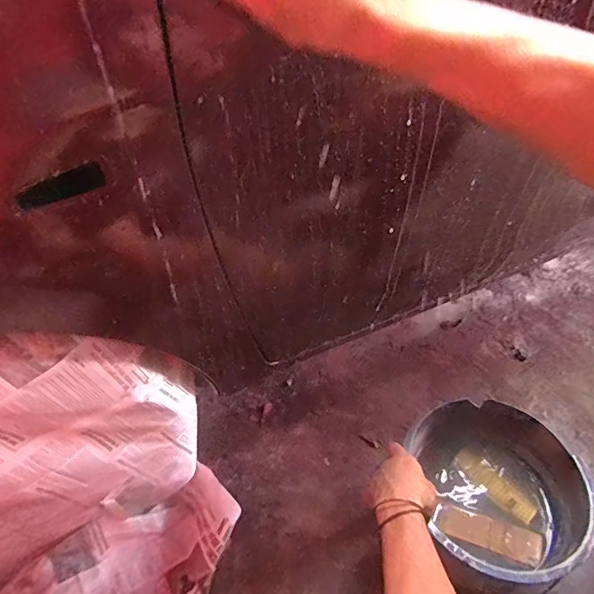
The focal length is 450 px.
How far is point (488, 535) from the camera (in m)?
0.662
